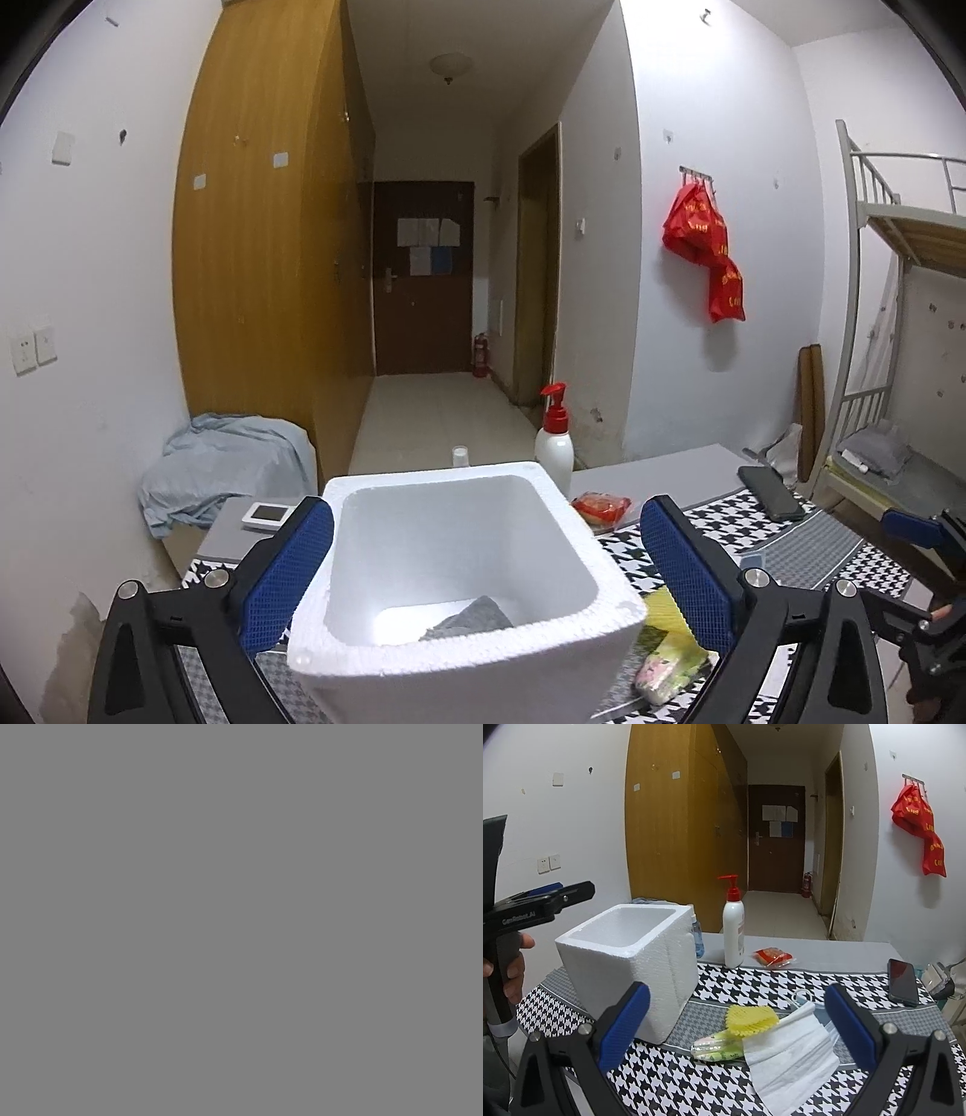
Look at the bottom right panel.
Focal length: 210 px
I'm trying to figure out if the face mask seen at [809, 1008] or the white tissue seen at [791, 1060] is closer to the camera. Which?
=> the white tissue
Which one is less deep in the scene, the dark phone seen at [903, 981] or the spot at pixel [602, 852]?
=> the dark phone seen at [903, 981]
Estimate the distance from the camera to the red snack packet seen at [773, 957]. Round it.
=> roughly 45 cm
Which is further off, the white pump bottle seen at [733, 926] or the green packet seen at [716, 1046]?
=> the white pump bottle
In terms of distance from the camera, by what margin does the spot at pixel [670, 788] exceed the spot at pixel [728, 899]? Round it.
=> roughly 86 cm
